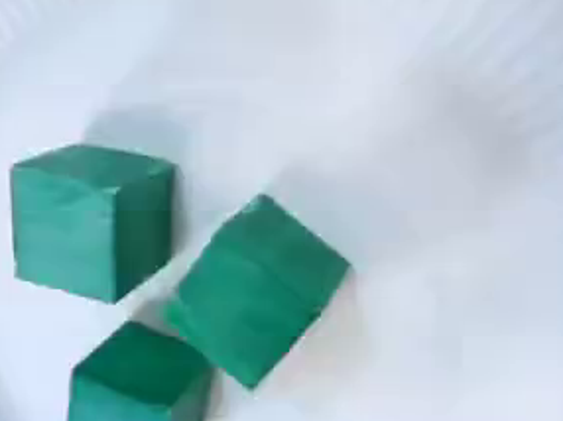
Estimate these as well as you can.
- closer one (the point at 24,242, the point at 304,388): point at 24,242
- the point at 219,370 z distance from camera (mm): 156
- the point at 221,298 camera range (mm): 126
